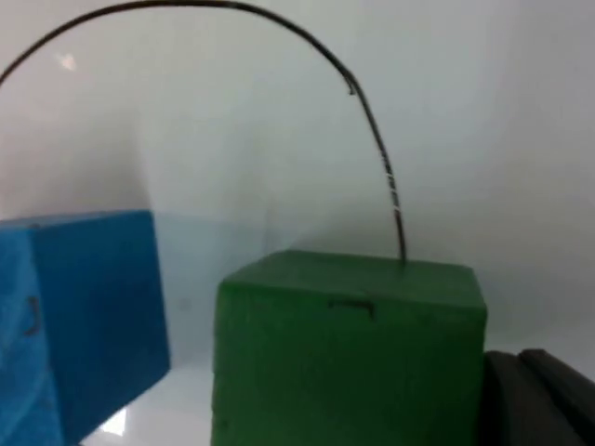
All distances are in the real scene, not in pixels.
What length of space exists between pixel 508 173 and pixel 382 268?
0.130 ft

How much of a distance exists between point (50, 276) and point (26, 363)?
0.019m

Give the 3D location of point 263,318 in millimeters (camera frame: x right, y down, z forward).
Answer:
(-6, 15, 104)

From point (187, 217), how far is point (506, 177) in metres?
0.086

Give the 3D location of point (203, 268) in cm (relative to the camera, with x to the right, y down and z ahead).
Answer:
(-2.7, 0.8, 16.3)

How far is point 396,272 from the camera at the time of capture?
128mm

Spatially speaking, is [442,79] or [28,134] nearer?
[442,79]

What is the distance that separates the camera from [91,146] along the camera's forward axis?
0.168 m

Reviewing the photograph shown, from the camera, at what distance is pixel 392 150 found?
14.6 cm

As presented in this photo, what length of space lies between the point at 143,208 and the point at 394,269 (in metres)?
0.077

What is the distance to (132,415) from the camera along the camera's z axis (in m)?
0.173

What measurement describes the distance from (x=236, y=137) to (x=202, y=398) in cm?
7.6

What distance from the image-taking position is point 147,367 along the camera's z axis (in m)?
0.154

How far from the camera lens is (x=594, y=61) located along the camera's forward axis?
132 mm

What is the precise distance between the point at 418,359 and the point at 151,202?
3.82 inches

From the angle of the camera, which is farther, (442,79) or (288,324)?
(442,79)

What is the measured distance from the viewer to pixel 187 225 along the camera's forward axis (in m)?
0.163

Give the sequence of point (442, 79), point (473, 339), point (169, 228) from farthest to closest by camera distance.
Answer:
point (169, 228)
point (442, 79)
point (473, 339)

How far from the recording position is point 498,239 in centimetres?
14.2

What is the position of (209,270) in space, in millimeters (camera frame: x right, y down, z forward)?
(-25, 9, 162)

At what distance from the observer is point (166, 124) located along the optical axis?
161 millimetres

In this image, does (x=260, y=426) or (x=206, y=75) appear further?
(x=206, y=75)

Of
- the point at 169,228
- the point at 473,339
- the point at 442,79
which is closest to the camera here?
the point at 473,339
